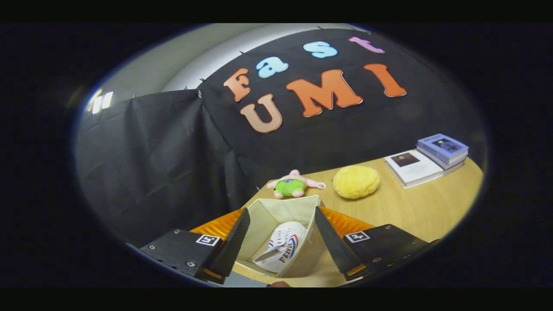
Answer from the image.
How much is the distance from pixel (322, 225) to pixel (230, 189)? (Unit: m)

0.785 m

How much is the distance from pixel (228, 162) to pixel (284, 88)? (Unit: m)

0.555 m

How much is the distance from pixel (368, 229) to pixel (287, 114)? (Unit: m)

0.614 m

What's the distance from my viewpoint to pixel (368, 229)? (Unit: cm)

7.4 cm

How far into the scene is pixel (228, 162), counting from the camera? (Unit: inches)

33.4 in

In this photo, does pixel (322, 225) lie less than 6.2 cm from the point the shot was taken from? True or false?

false

